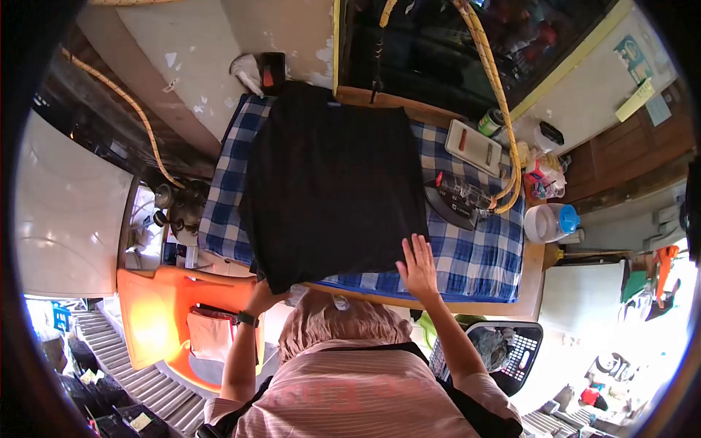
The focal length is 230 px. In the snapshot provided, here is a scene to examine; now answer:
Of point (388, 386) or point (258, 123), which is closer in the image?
point (388, 386)

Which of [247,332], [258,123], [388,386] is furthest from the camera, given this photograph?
[258,123]

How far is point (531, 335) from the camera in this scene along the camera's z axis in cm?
71.4

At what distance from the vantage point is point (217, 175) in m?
0.57

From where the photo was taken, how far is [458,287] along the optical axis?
1.909ft

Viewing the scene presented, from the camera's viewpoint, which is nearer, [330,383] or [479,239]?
[330,383]

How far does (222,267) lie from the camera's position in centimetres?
122.7

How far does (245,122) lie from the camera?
603mm

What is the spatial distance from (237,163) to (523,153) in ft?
3.06

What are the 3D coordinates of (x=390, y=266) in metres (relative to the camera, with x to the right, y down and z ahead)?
(0.078, 0.144, 0.572)

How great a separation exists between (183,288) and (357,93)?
1051 mm

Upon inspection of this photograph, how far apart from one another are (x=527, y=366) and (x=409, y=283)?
92.4 centimetres

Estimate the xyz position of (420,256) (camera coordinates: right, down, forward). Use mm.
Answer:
(145, 107, 522)

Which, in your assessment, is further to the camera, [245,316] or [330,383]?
[245,316]

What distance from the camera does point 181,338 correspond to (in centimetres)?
68.7

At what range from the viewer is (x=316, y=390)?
0.617 ft

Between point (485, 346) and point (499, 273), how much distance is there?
0.48 m

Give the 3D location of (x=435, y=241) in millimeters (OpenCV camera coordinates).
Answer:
(209, 82, 600)

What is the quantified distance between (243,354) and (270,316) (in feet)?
3.67

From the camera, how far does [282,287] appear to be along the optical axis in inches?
20.76

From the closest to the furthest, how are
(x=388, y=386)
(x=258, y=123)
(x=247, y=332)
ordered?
(x=388, y=386), (x=247, y=332), (x=258, y=123)

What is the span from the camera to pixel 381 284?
1.876 feet

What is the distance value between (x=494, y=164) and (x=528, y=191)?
0.712 ft
